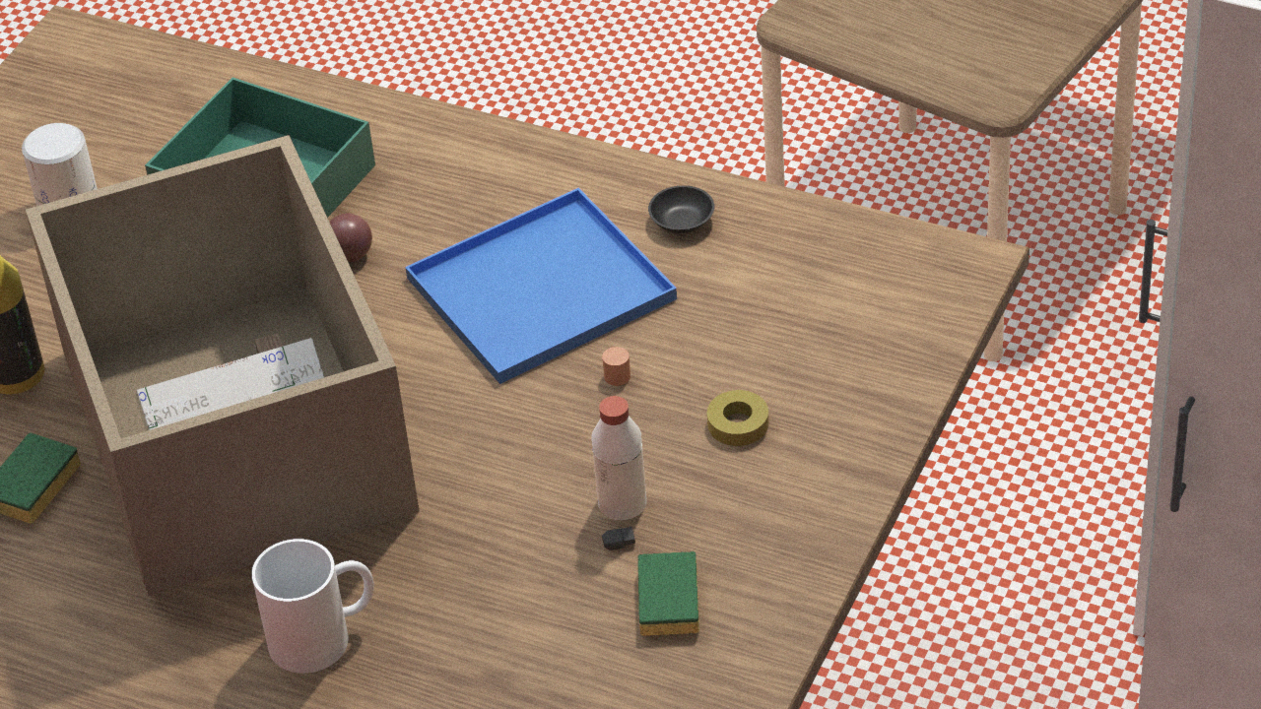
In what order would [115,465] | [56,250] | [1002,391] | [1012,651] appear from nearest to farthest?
[115,465] → [56,250] → [1012,651] → [1002,391]

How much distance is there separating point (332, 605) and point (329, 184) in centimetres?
69.3

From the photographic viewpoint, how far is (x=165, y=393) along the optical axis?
10.667ft

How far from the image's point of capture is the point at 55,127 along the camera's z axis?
11.658ft

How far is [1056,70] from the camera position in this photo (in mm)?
4198

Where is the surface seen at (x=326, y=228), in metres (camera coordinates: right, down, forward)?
(-0.326, -0.135, 3.229)

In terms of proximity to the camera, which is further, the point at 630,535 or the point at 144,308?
the point at 144,308

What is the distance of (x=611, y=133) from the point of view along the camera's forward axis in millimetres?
4872

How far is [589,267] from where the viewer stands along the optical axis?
3.481 metres

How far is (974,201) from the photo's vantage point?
470.1 cm

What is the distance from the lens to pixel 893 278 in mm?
3442

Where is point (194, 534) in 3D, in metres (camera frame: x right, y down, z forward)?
(-0.453, 0.187, 3.126)

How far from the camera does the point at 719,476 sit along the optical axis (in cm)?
323.6

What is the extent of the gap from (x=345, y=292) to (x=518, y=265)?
1.188 ft

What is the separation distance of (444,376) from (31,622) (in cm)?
54.0

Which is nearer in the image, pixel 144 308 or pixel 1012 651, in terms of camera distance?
pixel 144 308

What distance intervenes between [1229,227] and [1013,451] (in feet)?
3.788
